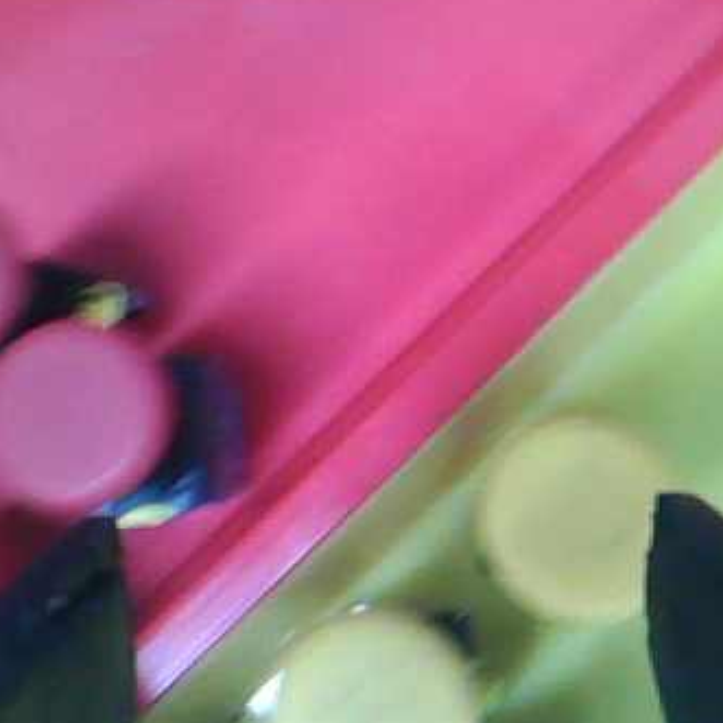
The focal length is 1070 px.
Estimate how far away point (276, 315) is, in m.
0.288
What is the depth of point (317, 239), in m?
0.291
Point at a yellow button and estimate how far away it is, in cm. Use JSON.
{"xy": [564, 527], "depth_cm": 20.0}
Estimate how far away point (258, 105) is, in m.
0.301
